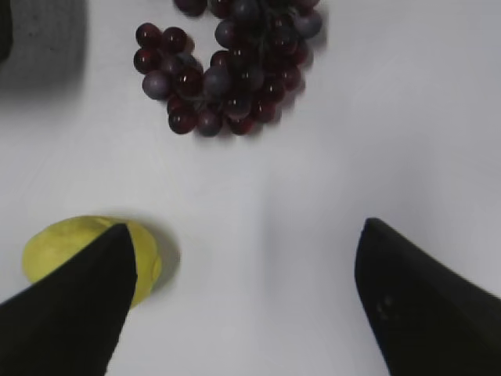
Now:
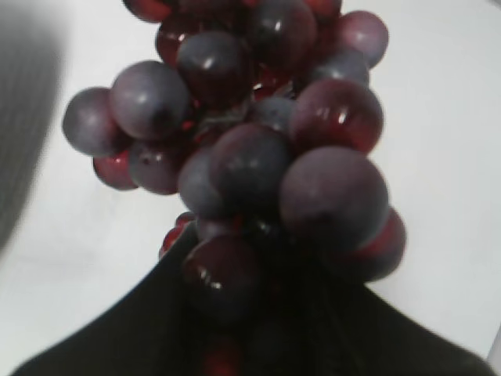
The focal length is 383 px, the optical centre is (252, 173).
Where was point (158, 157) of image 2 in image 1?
out of view
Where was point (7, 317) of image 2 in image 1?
[109, 121]
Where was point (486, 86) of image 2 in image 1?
out of view
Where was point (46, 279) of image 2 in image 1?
[128, 73]
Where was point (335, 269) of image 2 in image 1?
on the gripper
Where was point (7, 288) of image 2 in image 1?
[98, 95]
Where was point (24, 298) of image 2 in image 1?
[116, 97]
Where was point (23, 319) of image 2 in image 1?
[124, 118]
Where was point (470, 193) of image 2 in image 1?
out of view
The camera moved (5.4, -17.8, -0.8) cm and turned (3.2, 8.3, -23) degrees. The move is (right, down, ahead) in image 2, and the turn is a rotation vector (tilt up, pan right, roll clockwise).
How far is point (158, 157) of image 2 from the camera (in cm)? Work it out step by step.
Same point in image 1: out of view, so can't triangulate
Depth by eye ≈ 11.1 cm
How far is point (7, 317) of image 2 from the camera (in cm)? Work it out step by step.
Same point in image 1: (109, 121)
Lens distortion: small
Without the rotation = (109, 121) rotated by (-3.2, -8.3, 23) degrees = (75, 74)
Shift in y = 74 − 317 = -243 px
Pixels from centre = 74 − 173 = -99 px
Depth = (focal length × move down − pixels from centre × move ahead) ÷ shift = (383 × (-17.8) − (-99) × (-0.8)) ÷ (-243) = (-6817.4 − 79.2) ÷ (-243) = -6896.6 ÷ (-243) = 28.4 cm
